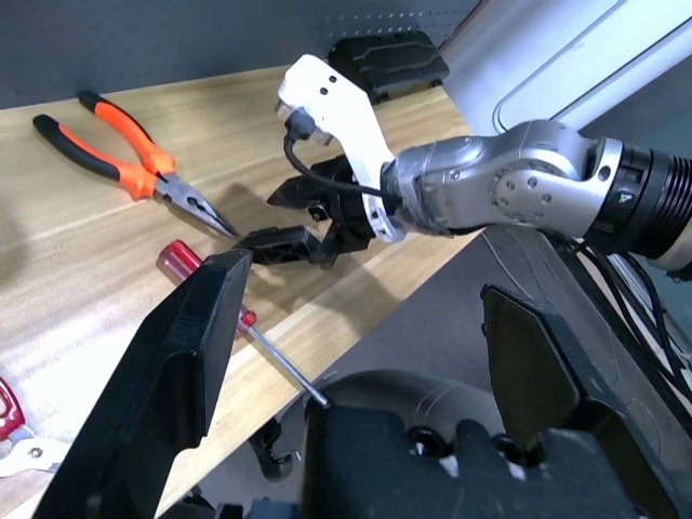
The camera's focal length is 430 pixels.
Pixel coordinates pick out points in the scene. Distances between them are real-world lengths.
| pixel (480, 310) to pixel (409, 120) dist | 1011 mm |
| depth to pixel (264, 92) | 444 mm |
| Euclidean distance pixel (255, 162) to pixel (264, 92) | 94 mm |
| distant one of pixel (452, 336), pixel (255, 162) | pixel (452, 336) |
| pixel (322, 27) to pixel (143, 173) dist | 263 mm |
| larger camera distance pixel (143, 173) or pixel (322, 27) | pixel (322, 27) |
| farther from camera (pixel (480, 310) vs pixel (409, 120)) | pixel (480, 310) |
